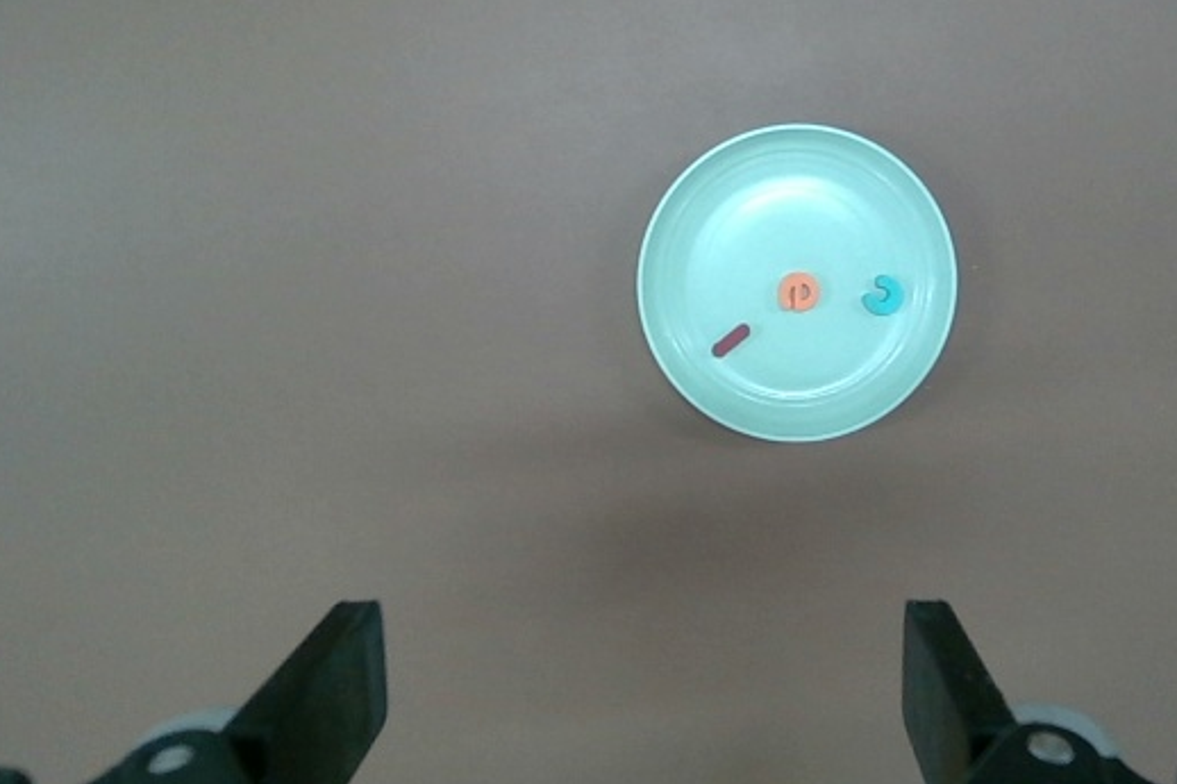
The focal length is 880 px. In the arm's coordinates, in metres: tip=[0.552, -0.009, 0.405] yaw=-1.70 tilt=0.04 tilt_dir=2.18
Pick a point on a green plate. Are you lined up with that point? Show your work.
Green plate: at (696, 371)
Spot straight below the gripper: (706, 312)
Gap right in the picture ≈ -0.006 m
Gap up in the picture ≈ -0.037 m
Picture right, in the arm's axes = (cos(yaw), sin(yaw)) = (cos(-1.70), sin(-1.70)) = (-0.129, -0.992)
Picture up, in the arm's axes = (-sin(yaw), cos(yaw)) = (0.992, -0.129)
Move = gap right * picture right + gap up * picture up = -0.006 * (-0.129, -0.992) + (-0.037) * (0.992, -0.129) = (-0.036, 0.011) m
New position = tip + move = (0.552, -0.009) + (-0.036, 0.011) = (0.516, 0.002) m
Distance to move = sqrt((-0.036)^2 + 0.011^2) = 0.038 m
Lined up (within 0.02 m)? 0.038 >= 0.02, so no
